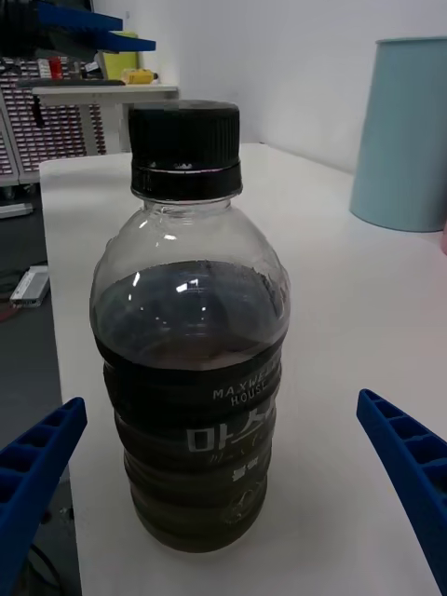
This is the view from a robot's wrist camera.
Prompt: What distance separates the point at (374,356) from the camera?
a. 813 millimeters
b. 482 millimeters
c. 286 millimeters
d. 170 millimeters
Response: c

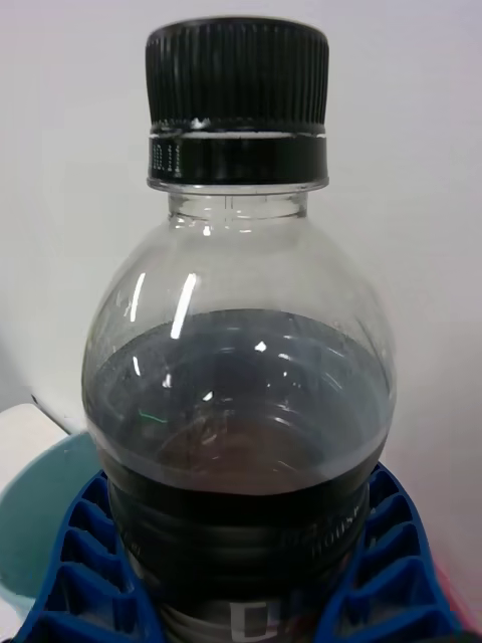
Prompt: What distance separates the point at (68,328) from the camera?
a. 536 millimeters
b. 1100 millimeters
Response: a

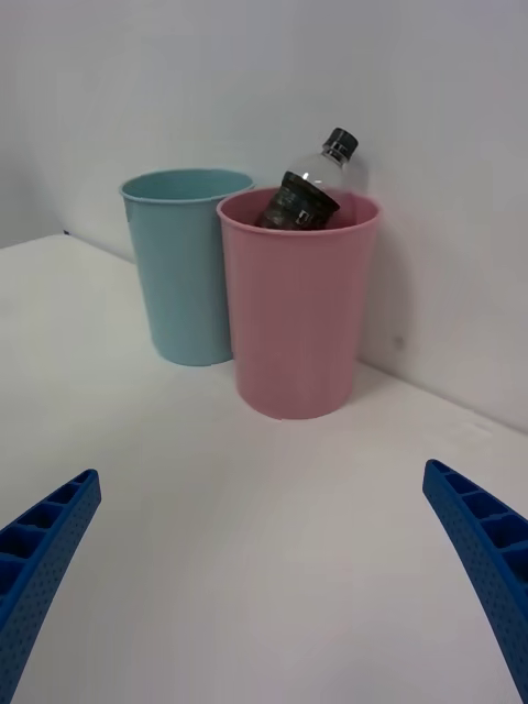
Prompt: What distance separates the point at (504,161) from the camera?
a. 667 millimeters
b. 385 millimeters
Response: b

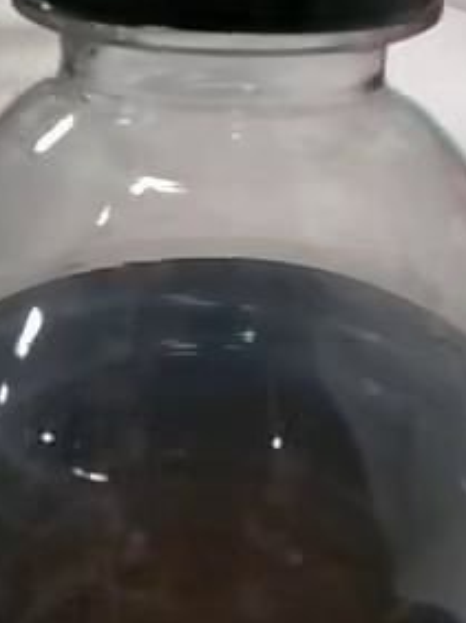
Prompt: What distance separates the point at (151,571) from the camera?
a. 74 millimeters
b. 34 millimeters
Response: a

